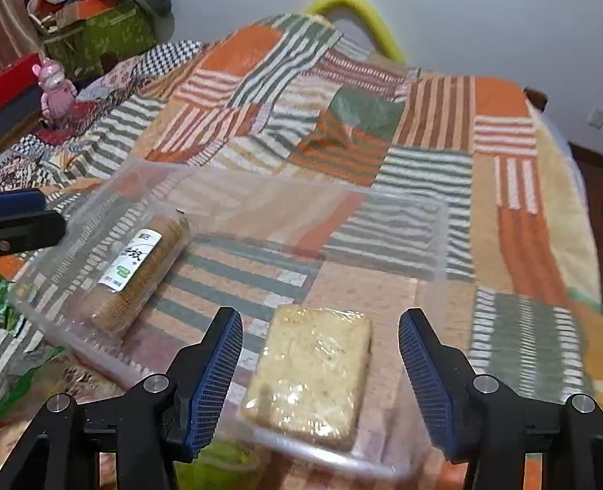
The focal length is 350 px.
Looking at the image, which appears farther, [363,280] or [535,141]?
[535,141]

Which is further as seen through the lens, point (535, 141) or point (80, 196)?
point (535, 141)

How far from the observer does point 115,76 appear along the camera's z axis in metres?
0.97

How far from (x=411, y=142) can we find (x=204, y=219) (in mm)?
334

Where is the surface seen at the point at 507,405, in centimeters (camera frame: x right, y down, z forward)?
(4.6, 3.7, 6.3)

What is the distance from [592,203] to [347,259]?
1.48 metres

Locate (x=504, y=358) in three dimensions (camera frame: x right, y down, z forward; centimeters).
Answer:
(12.9, 7.4, 18.7)

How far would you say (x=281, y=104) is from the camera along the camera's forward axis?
1.659 ft

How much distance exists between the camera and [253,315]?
240 millimetres

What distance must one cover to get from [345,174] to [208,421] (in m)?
0.39

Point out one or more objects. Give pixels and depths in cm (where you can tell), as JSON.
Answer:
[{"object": "bed", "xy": [520, 220], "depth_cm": 34.4}, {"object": "clear container", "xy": [419, 220]}]

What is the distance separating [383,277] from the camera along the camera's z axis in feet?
0.83

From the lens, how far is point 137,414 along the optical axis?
6.6 cm

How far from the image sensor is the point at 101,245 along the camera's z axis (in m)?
0.31

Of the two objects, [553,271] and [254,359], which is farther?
[553,271]

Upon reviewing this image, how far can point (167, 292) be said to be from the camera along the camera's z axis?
0.847ft

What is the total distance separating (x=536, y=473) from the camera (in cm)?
13.5

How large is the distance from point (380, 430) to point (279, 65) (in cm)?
62.4
